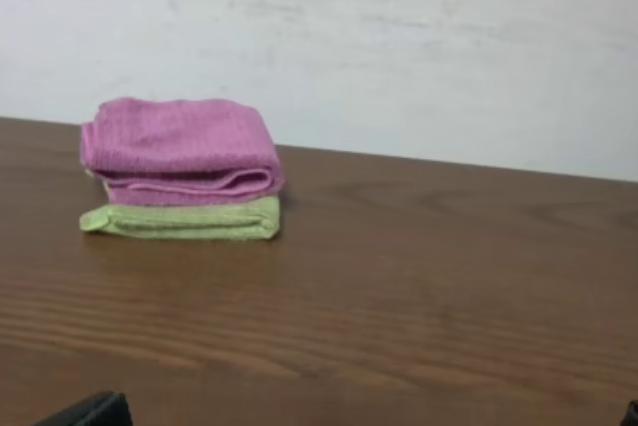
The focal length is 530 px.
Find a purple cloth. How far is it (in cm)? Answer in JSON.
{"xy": [181, 152], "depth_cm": 43.1}
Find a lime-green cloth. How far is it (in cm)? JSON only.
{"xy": [242, 220], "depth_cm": 43.9}
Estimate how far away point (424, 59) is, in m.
0.584
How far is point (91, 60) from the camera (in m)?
0.588
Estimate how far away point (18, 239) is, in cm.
41.5
